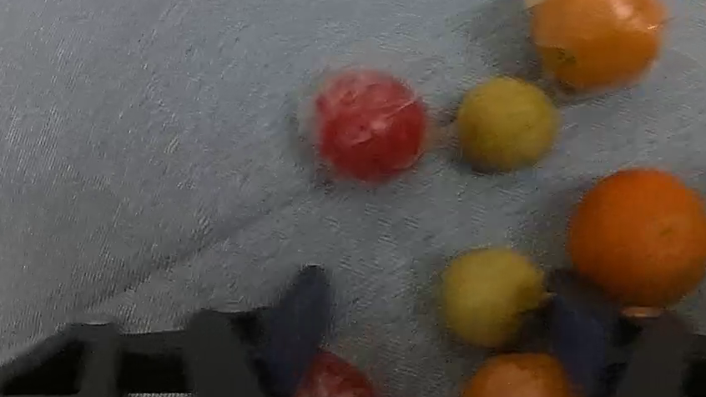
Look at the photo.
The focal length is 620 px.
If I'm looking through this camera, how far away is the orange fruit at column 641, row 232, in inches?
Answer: The depth is 5.5 inches.
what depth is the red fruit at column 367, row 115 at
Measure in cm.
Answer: It's roughly 15.3 centimeters from the lens.
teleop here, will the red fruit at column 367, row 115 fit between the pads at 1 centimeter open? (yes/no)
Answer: No.
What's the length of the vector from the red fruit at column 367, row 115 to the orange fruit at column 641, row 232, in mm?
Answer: Roughly 72 millimeters.
